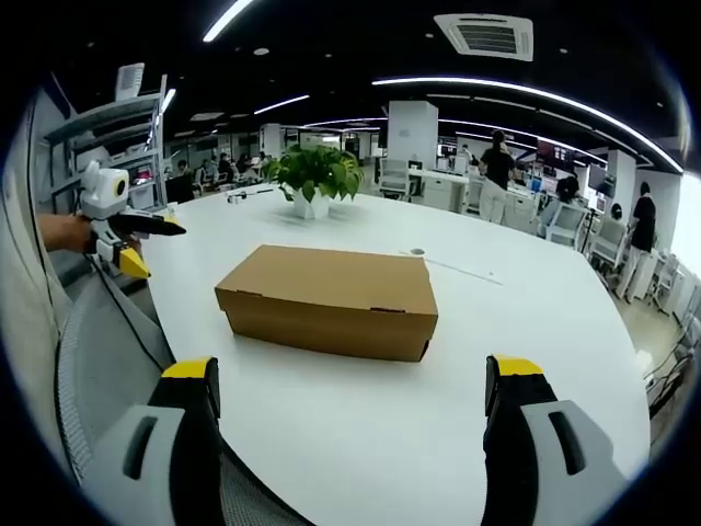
Q: The point at <402, 90> closer than the point at <273, 130>?
A) Yes
B) No
A: A)
Q: Which is nearest the camera out of the point at <328, 122> and the point at <388, 319>?
A) the point at <328, 122>
B) the point at <388, 319>
A: B)
Q: How far do you reckon the point at <459, 183> is from the point at <402, 90>?
A) 5 feet
B) 21 feet
C) 10 feet
D) 3 feet
A: C)
Q: How much distance lies between the point at <388, 319> and the point at <328, 122>, point to point?
A) 22 feet
B) 33 feet
C) 15 feet
D) 49 feet
A: A)
Q: Is the point at <375, 143> located more distant from the camera compared to the point at <459, 183>?
A) Yes
B) No
A: A)
Q: What's the distance from my viewpoint to the point at <455, 90>?
A) 12 feet
B) 17 feet
C) 24 feet
A: A)
Q: need distance the point at <273, 130> to the point at <455, 90>
A) 16 feet
B) 26 feet
C) 41 feet
A: A)
